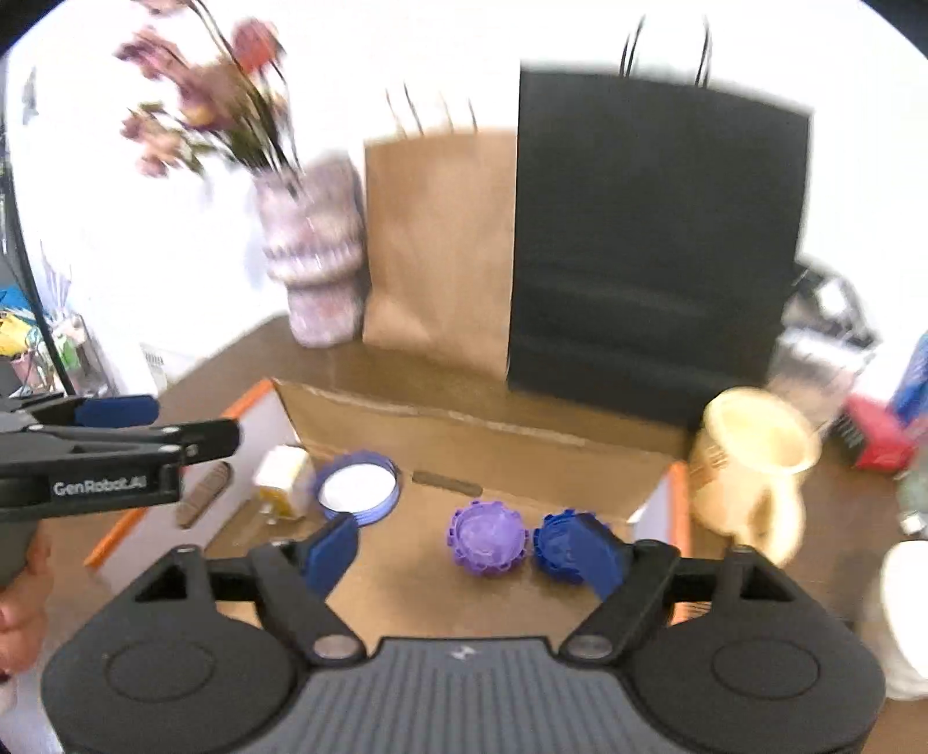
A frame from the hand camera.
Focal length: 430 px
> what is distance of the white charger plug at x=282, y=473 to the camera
305 mm
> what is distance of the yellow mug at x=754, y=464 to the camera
247 mm
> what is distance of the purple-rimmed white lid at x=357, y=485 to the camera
338 mm
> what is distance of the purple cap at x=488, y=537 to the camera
279 mm
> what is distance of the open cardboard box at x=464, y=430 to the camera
310 mm
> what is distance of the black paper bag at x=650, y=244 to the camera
317 mm
